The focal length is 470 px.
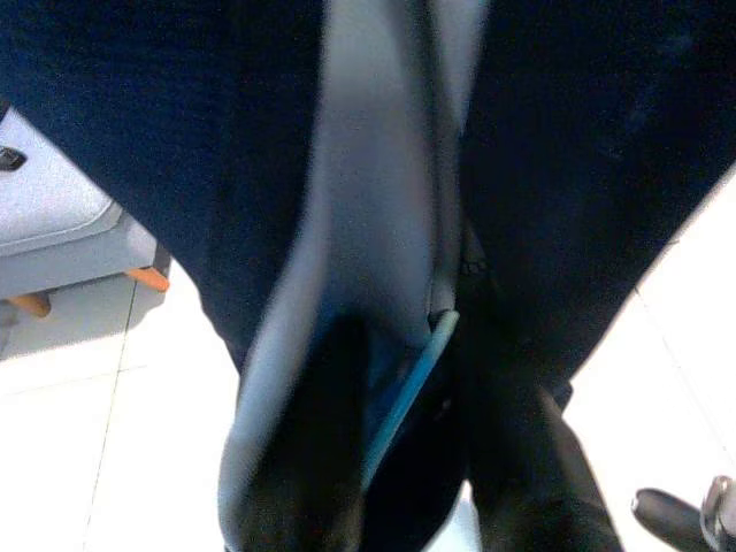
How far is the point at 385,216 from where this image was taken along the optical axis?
0.234 ft

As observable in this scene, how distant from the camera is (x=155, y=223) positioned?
2.83 inches

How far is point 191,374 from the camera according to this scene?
895 millimetres

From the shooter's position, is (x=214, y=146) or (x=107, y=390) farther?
(x=107, y=390)

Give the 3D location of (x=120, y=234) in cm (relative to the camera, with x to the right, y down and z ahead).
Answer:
(-45.6, -7.3, 84.2)

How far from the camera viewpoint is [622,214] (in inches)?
2.80

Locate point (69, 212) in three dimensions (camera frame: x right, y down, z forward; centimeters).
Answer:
(-50.4, -10.4, 77.3)

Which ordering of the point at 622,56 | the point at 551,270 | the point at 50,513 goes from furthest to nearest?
the point at 50,513 → the point at 551,270 → the point at 622,56

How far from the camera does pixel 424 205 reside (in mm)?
75

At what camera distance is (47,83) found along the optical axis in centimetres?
6.3

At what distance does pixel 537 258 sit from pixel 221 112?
0.057 m

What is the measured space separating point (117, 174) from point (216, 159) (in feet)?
0.055

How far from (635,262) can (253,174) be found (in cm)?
6.1

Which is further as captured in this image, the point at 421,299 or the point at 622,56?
the point at 421,299

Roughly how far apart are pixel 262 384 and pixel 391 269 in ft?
0.091

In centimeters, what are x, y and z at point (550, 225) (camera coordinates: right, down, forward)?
(3.0, -0.8, 7.7)

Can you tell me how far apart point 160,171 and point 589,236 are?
6.7 cm

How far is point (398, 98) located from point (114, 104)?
0.129 ft

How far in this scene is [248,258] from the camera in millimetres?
71

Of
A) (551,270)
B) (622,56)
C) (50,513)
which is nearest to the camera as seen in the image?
(622,56)

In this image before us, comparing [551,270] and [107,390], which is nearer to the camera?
[551,270]

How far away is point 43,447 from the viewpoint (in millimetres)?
866

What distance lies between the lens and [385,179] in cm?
6.9
